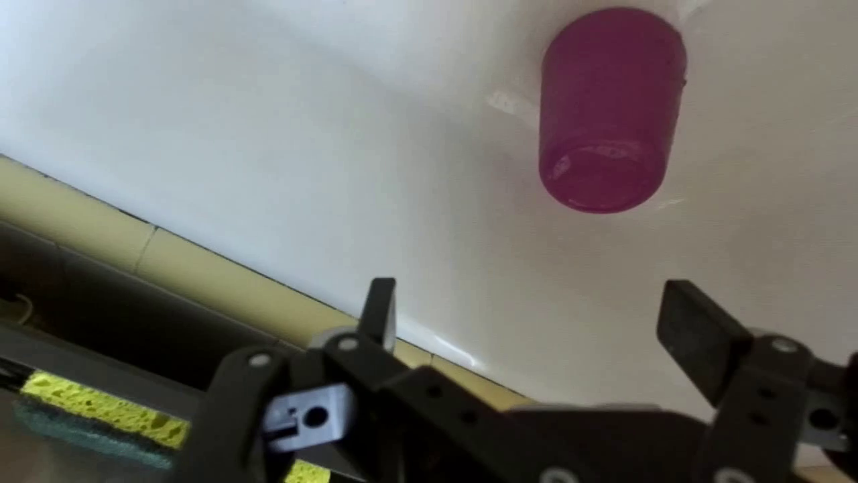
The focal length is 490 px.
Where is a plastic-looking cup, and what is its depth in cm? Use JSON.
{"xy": [615, 56], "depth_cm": 23.0}
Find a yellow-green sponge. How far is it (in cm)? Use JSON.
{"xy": [70, 411], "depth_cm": 17.8}
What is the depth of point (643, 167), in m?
0.216
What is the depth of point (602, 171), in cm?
22.3
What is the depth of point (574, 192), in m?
0.238
